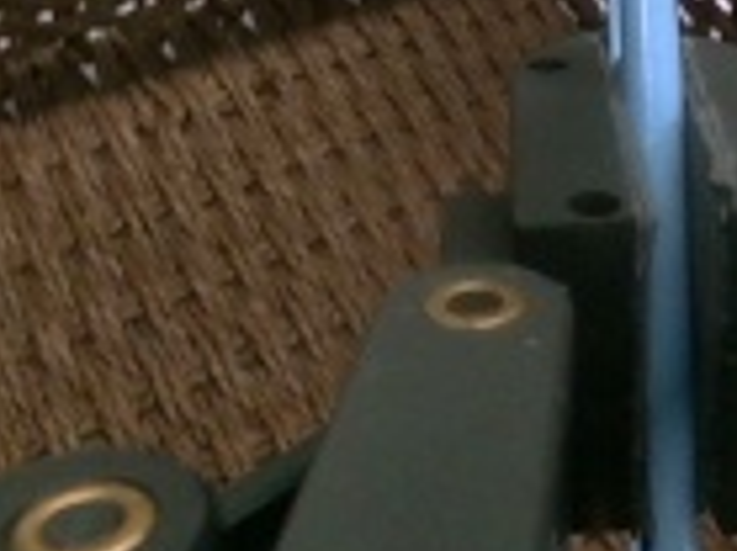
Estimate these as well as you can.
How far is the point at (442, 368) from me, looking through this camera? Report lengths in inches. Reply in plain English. By my estimate, the point at (442, 368) is 2.9 in from the camera.
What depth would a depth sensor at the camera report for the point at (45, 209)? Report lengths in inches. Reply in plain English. The point at (45, 209) is at a depth of 12.2 in.
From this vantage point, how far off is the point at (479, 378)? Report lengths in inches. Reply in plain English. The point at (479, 378) is at a depth of 2.9 in.
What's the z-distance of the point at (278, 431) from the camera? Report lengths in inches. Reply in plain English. From the viewpoint of this photo, the point at (278, 431) is 10.8 in away.
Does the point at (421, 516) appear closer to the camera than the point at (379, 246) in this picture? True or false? true
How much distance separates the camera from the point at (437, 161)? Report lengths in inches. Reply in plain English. Seen from the camera, the point at (437, 161) lies at a depth of 12.8 in.
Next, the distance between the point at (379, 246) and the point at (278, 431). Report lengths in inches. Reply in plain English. A straight line from the point at (379, 246) to the point at (278, 431) would be 2.3 in long.
